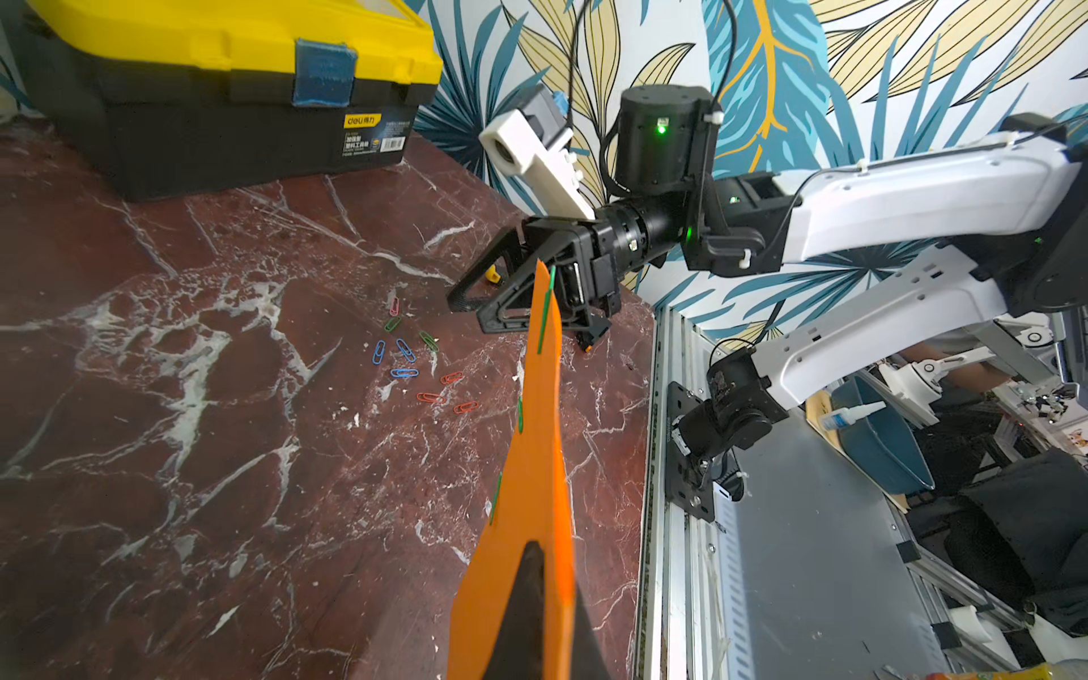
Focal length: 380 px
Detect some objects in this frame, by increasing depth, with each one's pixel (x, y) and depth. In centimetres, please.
black yellow toolbox: [165, 98]; 30.0 cm
blue plastic bin: [882, 443]; 72.0 cm

